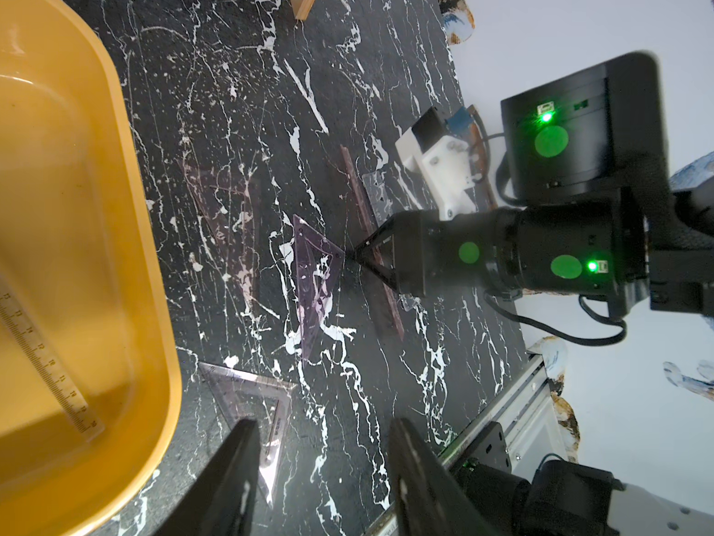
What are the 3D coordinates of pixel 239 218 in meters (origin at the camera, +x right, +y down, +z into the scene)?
(-0.101, -0.039, 0.251)

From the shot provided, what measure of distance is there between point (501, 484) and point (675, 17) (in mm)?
566

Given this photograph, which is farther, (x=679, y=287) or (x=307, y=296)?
(x=307, y=296)

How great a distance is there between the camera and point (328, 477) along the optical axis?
10.77 inches

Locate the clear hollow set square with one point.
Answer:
(278, 430)

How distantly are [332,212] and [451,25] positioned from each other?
0.504 metres

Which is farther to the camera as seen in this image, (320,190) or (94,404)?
(320,190)

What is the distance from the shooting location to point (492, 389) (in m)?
0.472

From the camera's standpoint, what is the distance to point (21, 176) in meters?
0.159

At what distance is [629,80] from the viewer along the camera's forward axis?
0.560 feet

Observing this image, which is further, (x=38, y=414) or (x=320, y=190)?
(x=320, y=190)

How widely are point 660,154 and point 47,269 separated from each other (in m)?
0.341

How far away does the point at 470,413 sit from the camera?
16.90 inches

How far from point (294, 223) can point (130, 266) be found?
14.4 cm

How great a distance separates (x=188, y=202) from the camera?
22.5 centimetres

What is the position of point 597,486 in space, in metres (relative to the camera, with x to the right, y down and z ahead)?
(0.223, 0.191, 0.316)

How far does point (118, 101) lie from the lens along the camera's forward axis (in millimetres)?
147

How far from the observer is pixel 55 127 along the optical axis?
0.566 feet
